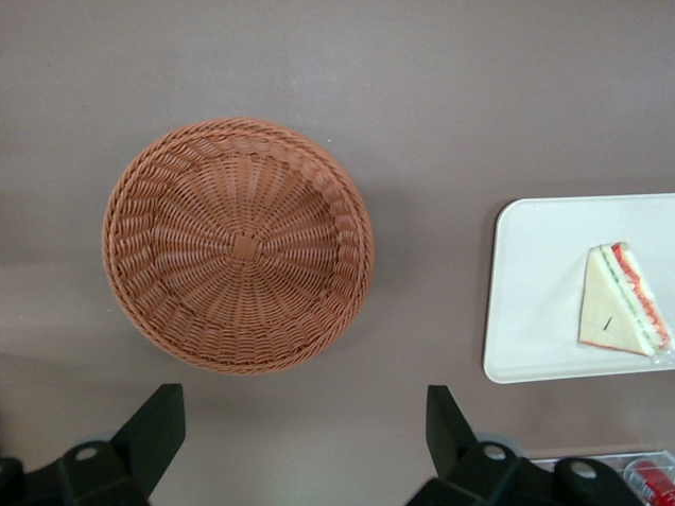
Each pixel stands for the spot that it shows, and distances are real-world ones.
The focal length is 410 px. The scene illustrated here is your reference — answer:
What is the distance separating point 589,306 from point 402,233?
279 millimetres

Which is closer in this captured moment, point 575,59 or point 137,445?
point 137,445

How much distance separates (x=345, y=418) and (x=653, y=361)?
1.529 ft

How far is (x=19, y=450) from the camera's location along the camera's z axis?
0.56m

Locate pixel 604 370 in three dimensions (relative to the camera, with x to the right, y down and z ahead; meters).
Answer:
(0.394, 0.174, 0.600)

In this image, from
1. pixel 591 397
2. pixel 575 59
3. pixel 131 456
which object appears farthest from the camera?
pixel 591 397

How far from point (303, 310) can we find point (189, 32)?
33.6 centimetres

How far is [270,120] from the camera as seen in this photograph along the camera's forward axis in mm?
466

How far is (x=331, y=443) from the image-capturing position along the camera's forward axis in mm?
599

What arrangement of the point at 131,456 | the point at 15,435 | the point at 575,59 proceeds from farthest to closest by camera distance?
the point at 15,435
the point at 575,59
the point at 131,456

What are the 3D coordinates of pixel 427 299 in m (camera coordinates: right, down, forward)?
(0.119, 0.062, 0.547)

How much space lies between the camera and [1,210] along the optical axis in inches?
18.43

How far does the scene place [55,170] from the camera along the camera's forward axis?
0.46 m

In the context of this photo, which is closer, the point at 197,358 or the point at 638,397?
the point at 197,358

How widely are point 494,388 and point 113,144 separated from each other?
59.3 cm

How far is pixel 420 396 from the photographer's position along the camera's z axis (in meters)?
0.59

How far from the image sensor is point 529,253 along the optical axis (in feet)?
1.77

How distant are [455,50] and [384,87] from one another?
8.9 cm

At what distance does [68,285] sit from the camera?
0.50 metres

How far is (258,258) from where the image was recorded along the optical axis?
493 millimetres

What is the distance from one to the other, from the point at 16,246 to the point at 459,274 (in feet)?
1.77

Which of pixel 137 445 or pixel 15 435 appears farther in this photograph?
pixel 15 435

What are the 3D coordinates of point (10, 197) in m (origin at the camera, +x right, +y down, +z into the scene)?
(-0.370, -0.062, 0.465)
